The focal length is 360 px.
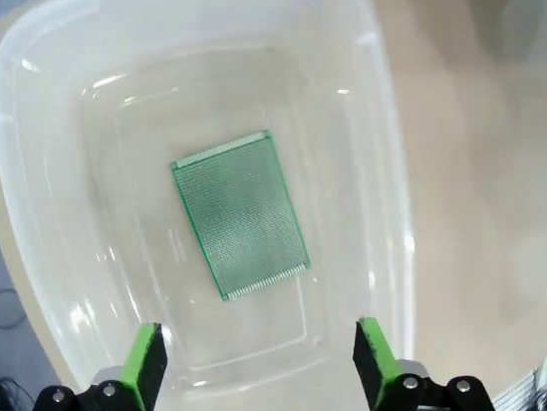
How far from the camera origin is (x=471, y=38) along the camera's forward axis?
0.306m

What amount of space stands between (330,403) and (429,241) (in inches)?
7.75

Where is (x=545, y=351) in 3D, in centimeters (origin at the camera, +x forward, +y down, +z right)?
(43.9, 23.7, 45.8)

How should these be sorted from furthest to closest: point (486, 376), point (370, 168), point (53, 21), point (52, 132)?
point (486, 376) > point (370, 168) > point (52, 132) > point (53, 21)

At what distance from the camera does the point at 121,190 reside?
0.837 ft

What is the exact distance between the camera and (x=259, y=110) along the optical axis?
10.60 inches

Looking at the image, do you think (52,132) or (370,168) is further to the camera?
(370,168)

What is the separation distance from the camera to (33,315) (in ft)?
0.838

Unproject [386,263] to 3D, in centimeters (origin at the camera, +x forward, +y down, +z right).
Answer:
(32.1, 5.4, 10.5)

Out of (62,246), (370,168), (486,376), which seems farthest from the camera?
(486,376)

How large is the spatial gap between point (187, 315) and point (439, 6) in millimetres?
374

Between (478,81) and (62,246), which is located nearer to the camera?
(62,246)

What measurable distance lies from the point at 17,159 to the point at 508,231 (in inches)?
18.16

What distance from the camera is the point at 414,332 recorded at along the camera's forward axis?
0.347 m

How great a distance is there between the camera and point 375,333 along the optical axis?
127 mm

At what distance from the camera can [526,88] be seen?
33.5cm

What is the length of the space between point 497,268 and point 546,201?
0.395 ft

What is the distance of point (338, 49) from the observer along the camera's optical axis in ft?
0.902

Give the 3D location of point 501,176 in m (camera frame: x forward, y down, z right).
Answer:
(0.342, -0.034, 0.253)

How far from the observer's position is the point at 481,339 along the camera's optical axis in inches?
14.96

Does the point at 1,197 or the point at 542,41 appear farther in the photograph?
the point at 542,41

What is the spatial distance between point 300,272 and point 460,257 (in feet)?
0.596

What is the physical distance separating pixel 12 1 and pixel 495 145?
142.3 centimetres
